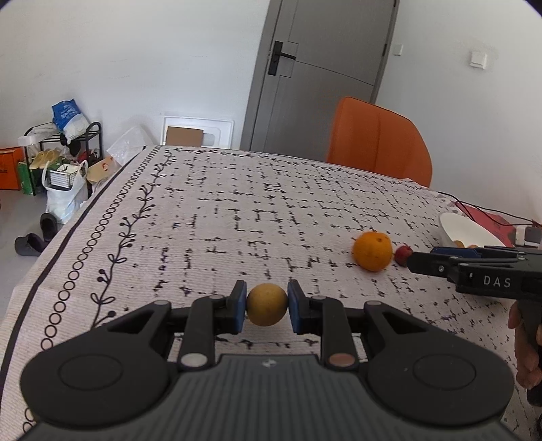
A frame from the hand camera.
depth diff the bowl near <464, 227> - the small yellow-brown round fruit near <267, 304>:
220 millimetres
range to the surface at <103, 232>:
205 millimetres
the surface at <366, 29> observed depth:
1249 millimetres
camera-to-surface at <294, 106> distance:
1536 millimetres
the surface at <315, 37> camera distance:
1272 millimetres
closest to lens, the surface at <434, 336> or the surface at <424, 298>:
The surface at <434, 336>
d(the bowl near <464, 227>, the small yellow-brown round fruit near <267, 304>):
410 millimetres
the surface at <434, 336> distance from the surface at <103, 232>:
257 millimetres
